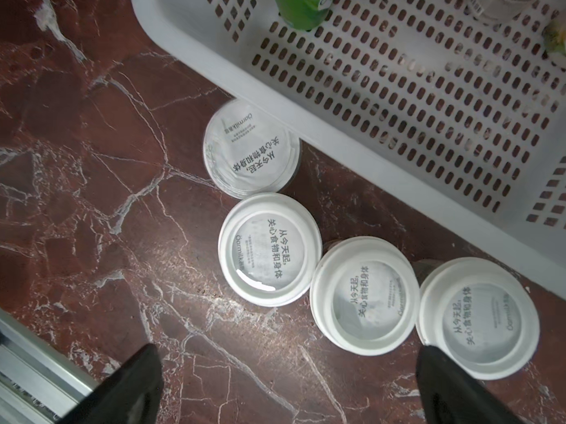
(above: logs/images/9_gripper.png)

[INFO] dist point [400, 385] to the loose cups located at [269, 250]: 0.18 metres
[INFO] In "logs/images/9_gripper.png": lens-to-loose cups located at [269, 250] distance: 0.19 metres
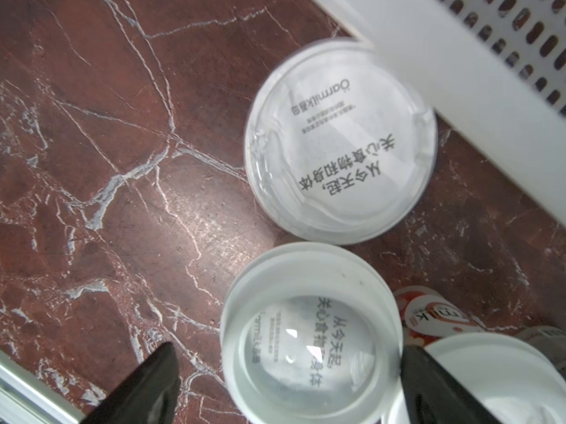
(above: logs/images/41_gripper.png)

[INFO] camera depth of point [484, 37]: 0.14 metres
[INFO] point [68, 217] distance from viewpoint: 0.18 metres
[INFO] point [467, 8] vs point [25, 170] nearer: point [467, 8]
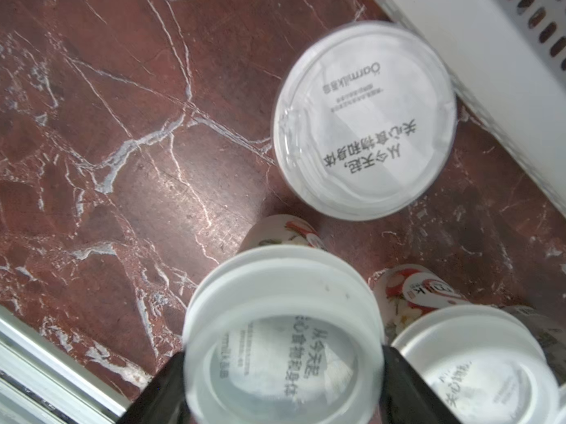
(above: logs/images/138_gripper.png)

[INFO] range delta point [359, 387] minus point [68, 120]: -0.08 metres
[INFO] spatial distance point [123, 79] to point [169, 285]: 0.13 metres
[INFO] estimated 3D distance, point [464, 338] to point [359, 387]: 0.05 metres
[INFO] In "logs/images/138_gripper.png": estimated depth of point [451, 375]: 0.11 metres
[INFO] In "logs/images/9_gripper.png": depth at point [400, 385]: 0.26 metres
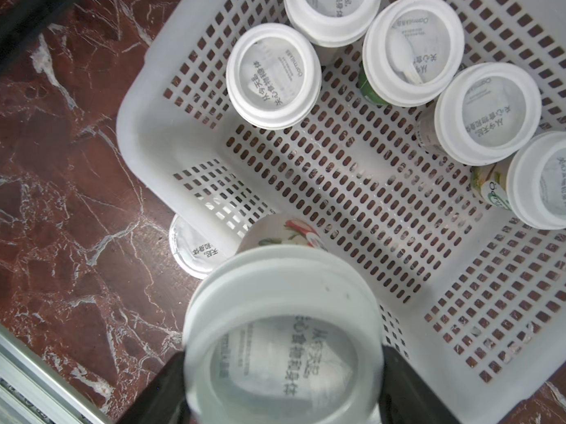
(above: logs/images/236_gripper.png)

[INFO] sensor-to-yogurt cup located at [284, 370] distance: 0.10 metres
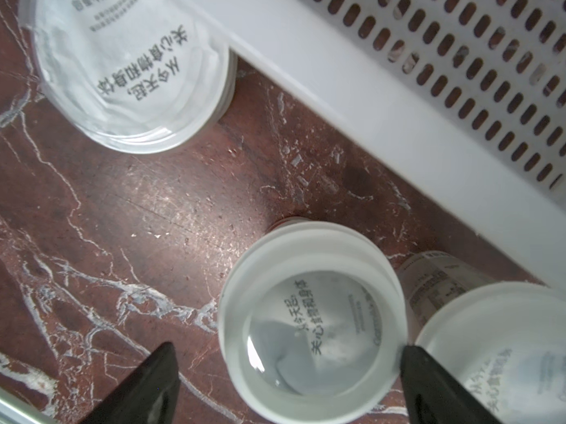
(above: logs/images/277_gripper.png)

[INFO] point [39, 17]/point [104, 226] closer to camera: point [39, 17]
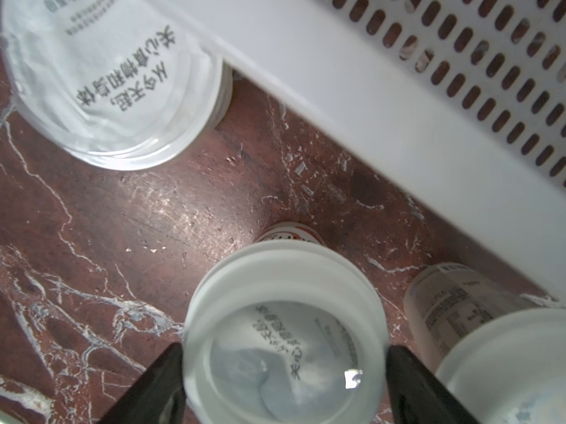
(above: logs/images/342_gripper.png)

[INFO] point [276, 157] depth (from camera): 0.15 metres
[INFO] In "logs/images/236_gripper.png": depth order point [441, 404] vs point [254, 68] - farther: point [254, 68]
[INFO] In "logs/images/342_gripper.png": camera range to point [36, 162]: 0.16 metres
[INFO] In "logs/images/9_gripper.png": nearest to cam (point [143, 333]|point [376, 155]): point [376, 155]
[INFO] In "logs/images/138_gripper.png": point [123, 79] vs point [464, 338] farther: point [123, 79]
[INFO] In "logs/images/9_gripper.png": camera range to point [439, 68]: 0.24 metres
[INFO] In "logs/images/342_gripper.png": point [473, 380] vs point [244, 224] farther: point [244, 224]
